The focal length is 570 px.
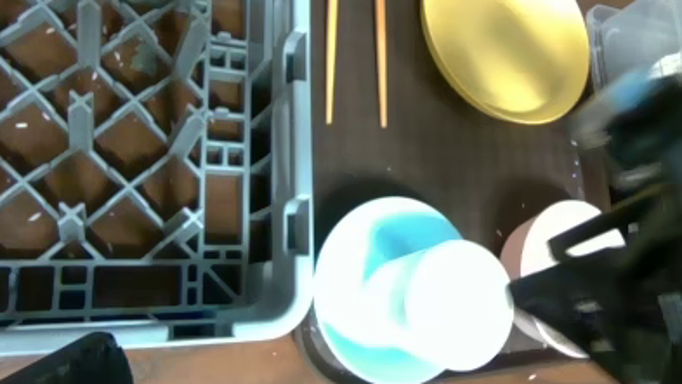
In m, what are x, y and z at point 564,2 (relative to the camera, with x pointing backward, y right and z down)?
(-0.517, 0.215, -0.182)

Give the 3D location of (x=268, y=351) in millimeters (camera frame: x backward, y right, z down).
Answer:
(-376, -46, 103)

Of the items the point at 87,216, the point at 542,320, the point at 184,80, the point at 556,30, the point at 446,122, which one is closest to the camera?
the point at 542,320

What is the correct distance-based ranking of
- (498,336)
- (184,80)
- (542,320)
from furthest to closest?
(184,80)
(498,336)
(542,320)

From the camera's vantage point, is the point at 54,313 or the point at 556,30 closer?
the point at 54,313

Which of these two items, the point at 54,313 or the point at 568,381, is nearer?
the point at 54,313

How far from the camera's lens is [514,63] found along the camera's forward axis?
0.497 meters

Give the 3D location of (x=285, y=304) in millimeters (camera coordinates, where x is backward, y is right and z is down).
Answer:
(-292, -27, 57)

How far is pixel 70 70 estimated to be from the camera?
346 millimetres

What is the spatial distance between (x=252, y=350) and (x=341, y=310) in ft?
0.204

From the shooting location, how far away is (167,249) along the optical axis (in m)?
0.351

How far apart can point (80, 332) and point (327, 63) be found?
0.831ft

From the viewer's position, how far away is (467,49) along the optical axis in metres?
0.479

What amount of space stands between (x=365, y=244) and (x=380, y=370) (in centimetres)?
8.3

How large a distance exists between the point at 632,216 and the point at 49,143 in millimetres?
324

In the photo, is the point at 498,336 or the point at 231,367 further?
the point at 231,367

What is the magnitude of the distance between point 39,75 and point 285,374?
0.239 metres

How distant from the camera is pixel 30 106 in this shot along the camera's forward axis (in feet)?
1.115

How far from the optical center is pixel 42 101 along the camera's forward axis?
331 mm

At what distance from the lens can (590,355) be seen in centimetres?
25.7

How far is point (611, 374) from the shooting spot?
9.78 inches

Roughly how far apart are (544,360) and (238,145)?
0.300 m

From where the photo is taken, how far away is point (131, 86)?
0.363 meters
